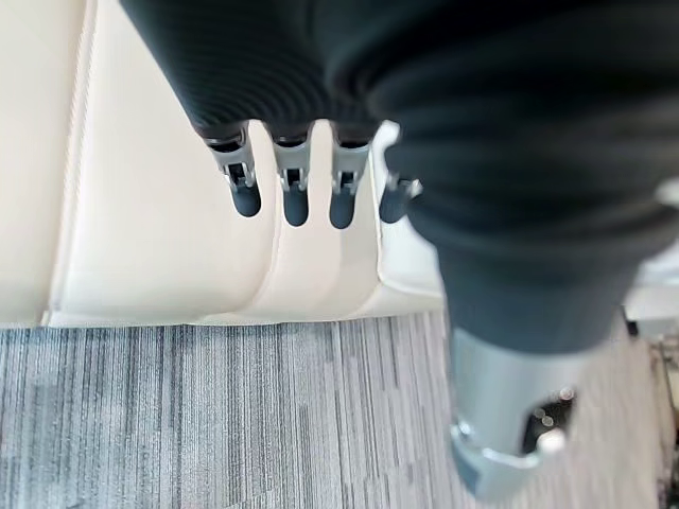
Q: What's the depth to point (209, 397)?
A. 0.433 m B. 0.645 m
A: B
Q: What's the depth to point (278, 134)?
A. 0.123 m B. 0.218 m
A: A
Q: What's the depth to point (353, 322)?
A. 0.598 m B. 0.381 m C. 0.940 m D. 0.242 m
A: C
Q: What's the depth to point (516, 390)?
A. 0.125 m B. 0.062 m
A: B
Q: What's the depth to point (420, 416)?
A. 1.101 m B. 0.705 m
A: A
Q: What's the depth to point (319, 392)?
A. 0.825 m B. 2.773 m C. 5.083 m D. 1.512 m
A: A
